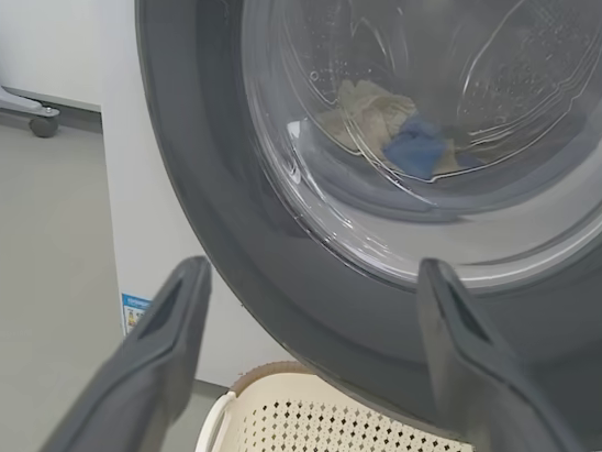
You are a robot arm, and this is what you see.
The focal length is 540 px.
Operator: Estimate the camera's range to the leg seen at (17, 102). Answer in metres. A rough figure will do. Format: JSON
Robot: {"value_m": 1.29}
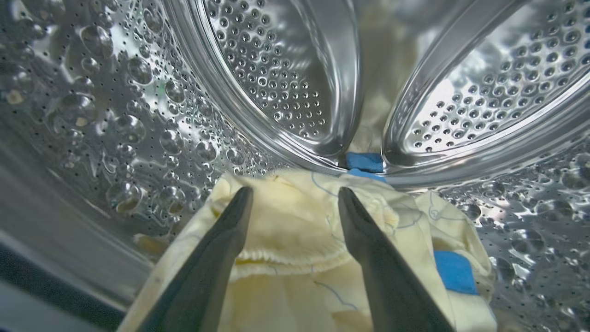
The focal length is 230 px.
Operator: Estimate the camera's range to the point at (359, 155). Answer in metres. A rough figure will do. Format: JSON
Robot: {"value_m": 0.31}
